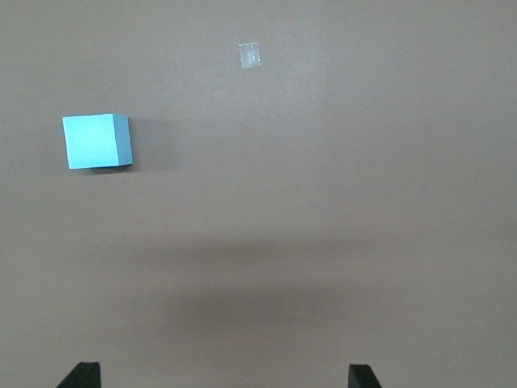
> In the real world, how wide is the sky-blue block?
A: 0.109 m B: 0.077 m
B
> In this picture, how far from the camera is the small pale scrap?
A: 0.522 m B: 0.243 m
A
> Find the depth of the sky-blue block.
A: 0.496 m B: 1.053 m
A
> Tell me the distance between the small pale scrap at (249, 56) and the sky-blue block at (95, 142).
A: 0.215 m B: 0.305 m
A
